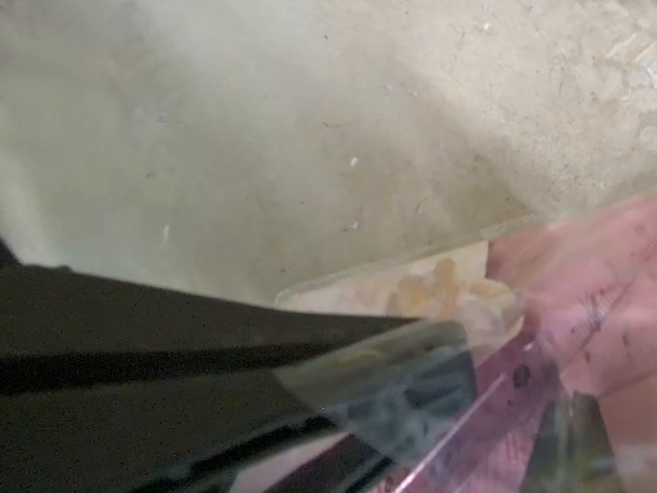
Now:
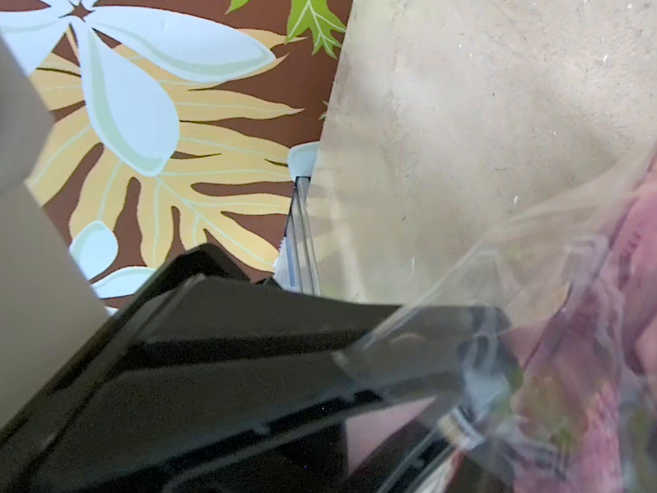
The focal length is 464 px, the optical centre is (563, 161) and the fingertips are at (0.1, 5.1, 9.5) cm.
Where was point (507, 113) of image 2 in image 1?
[346, 62]
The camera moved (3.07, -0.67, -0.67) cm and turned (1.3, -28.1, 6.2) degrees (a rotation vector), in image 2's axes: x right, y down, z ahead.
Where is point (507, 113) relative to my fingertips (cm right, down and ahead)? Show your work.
Same point in image 1: (346, 62)
Lens distortion: small
With the camera's turn undone = (346, 62) rotated by (-1.3, 28.1, -6.2) degrees = (580, 92)
Disparity in x = 580 − 507 = 73 px
Pixels from centre = 580 − 563 = 17 px
Depth = (focal length × move right − pixels from centre × move ahead) / disparity = (464 × 3.07 − 17 × (-0.67)) / 73 = (1424.48 − (-11.39)) / 73 = 1435.87 / 73 = 19.7 cm
Right of the camera = (x − centre x) × depth / focal length = (507 − 563) × 19.7 / 464 = -2.4 cm
Down from the camera = (y − centre y) × depth / focal length = (113 − 161) × 19.7 / 464 = -2.0 cm
From the fingertips = (right, down, depth) − fingertips = (-2.4, -2.0, 19.7) − (0.1, 5.1, 9.5) = (-2.5, -7.1, 10.2) cm
Between the fingers? no
